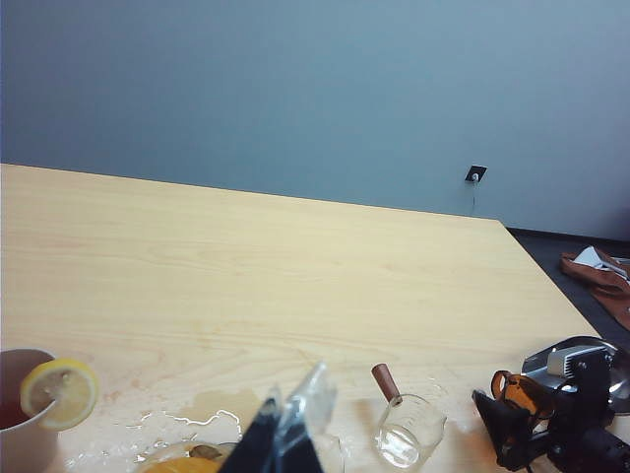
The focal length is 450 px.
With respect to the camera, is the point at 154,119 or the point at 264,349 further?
the point at 154,119

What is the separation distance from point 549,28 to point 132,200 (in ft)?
6.490

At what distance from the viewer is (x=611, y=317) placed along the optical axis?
7.270ft

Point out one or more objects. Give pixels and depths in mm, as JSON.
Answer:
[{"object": "lemon-topped cup", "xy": [39, 404], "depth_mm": 332}]

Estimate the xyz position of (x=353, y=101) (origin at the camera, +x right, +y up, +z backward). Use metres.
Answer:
(0.132, 0.587, -1.937)

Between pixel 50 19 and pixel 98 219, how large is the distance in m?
1.242

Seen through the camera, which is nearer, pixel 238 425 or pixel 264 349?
pixel 238 425

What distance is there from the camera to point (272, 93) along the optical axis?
1824mm

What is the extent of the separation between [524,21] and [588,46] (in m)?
0.392

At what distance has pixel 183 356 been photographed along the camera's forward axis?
19.87 inches

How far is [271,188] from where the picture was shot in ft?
6.890

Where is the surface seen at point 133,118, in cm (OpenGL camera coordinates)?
(-74.5, 46.6, -176.0)

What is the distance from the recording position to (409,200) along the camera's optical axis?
235.7 cm

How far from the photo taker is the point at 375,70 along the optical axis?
1.876m

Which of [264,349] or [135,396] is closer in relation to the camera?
[135,396]

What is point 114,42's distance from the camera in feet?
5.196

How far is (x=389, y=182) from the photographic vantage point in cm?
225.5

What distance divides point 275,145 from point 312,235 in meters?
1.279
